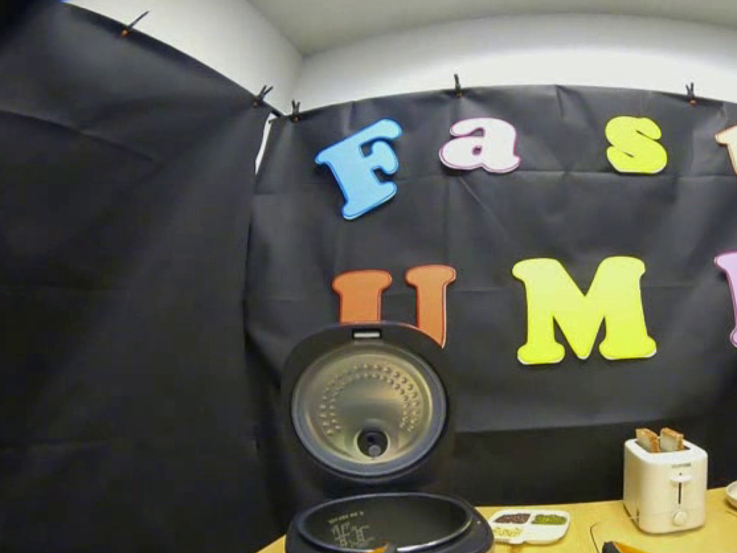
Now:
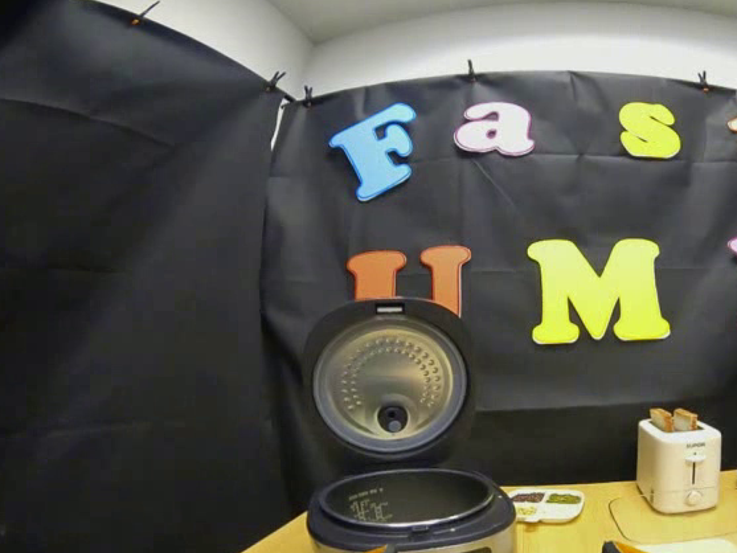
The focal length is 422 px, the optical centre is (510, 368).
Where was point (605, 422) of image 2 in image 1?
[590, 443]
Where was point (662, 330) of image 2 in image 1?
[648, 348]
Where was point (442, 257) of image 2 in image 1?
[427, 276]
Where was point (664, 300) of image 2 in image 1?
[650, 318]
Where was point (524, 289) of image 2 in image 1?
[509, 308]
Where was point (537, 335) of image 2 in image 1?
[522, 355]
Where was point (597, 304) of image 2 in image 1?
[582, 323]
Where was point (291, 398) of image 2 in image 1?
[276, 417]
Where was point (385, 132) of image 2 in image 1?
[371, 149]
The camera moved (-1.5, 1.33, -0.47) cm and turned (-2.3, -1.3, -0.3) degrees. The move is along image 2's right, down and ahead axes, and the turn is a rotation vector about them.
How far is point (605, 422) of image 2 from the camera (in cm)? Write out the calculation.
Match in image 1: (590, 443)
Lens distortion: too large to triangulate
Depth ≈ 100.5 cm
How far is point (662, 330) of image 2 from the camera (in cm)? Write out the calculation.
Match in image 1: (648, 348)
Lens distortion: small
Corrected for the turn = (648, 348) rotated by (2.3, 1.3, 0.3) degrees = (659, 332)
Parallax in x = 659 - 662 = -3 px, too small to triangulate
Depth ≈ 100.4 cm
